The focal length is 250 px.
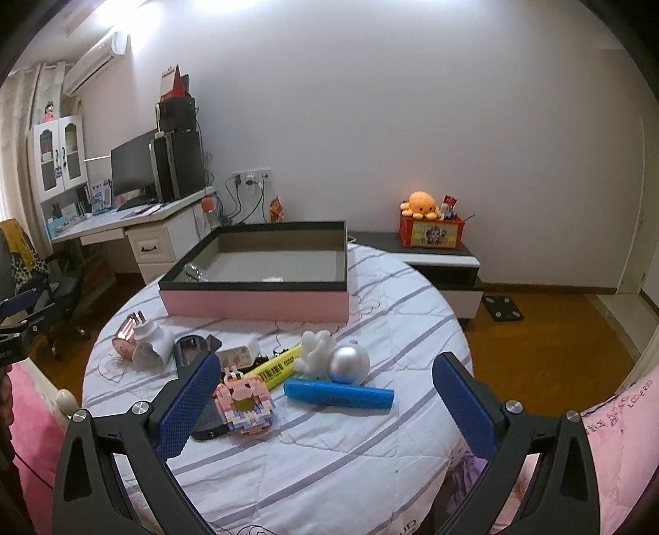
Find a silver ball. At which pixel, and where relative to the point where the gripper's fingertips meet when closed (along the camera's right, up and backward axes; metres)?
[350,362], offset (0.023, -0.037, -0.095)

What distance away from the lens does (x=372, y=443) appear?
7.18 inches

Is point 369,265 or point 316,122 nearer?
point 369,265

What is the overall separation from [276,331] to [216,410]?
134 mm

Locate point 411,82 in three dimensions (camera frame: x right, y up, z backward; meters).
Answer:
(0.464, 1.066, -0.979)

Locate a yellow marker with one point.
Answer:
(276,366)

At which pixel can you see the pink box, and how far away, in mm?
(255, 303), 322 mm

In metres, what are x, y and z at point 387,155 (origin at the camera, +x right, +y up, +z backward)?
(0.340, 0.685, -1.225)

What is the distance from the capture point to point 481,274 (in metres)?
1.51

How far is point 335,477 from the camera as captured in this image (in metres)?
0.15

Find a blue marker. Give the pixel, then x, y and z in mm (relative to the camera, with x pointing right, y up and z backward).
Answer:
[338,393], at (13, -100, -213)

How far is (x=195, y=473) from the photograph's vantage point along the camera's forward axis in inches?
5.91

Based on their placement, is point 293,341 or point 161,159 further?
point 161,159

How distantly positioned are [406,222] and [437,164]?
0.42 m

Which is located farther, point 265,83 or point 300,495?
point 265,83

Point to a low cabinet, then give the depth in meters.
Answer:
(437, 264), 1.109 meters

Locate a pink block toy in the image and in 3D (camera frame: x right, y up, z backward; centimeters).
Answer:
[245, 399], at (-6.9, -10.3, -19.9)

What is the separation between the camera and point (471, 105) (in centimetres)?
97.9

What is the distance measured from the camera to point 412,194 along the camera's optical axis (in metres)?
1.19

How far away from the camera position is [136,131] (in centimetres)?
120.9

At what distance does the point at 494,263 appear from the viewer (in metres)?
1.45

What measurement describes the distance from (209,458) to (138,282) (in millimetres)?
2324

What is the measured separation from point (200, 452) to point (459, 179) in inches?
61.62
